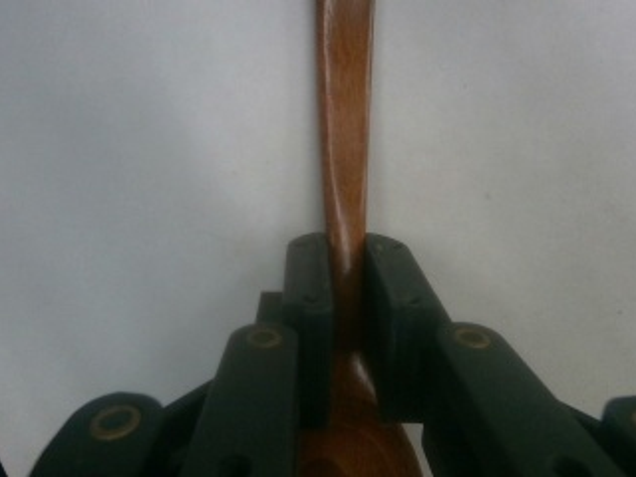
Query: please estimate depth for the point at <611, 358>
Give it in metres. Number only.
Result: 0.111
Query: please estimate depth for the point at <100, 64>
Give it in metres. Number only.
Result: 0.113
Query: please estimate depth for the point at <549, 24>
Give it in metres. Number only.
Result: 0.115
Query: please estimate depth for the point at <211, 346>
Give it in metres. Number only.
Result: 0.110
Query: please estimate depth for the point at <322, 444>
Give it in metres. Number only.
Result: 0.087
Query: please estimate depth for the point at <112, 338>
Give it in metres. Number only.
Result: 0.110
